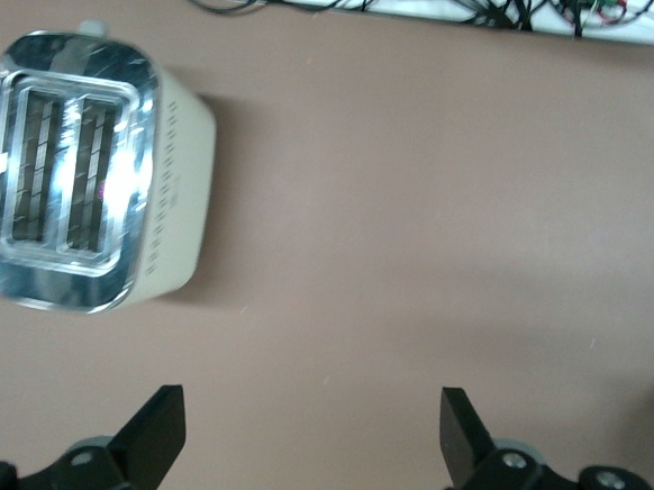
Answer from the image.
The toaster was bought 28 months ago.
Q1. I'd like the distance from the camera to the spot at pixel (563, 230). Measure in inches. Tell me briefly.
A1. 21.2 inches, roughly.

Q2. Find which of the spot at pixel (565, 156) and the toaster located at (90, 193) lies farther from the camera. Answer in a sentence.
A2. The spot at pixel (565, 156) lies farther out.

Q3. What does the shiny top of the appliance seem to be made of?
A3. Polished metal

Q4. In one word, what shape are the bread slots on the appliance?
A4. Rectangular

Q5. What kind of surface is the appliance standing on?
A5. A plain beige-brown tabletop

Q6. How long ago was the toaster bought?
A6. 28 months ago

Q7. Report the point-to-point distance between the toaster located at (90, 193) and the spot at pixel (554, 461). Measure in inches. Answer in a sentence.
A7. I'd say 24.5 inches.

